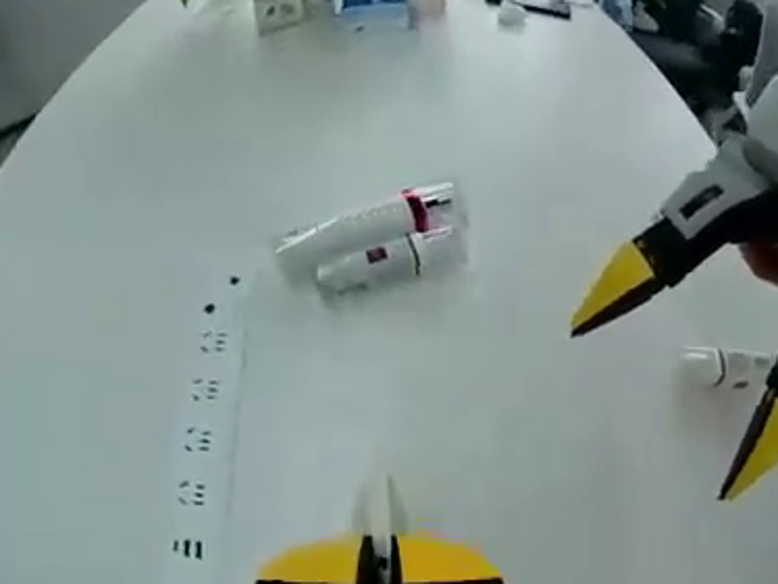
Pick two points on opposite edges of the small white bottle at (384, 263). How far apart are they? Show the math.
Real size ~ 12.7 cm
Opposite edges: (317, 283), (461, 242)
Size in the image = sqrt((461 - 317)**2 + (283 - 242)**2) = 150 px
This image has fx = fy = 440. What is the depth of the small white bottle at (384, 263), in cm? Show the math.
Depth = focal length * real size / size in the image = 440 * 12.7 / 150 = 37.3 cm
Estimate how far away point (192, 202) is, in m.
0.428
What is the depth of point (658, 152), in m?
0.414
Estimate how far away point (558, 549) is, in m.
0.255
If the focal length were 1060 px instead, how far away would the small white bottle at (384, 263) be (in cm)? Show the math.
Depth = focal length * real size / size in the image = 1060 * 12.7 / 150 = 89.7 cm
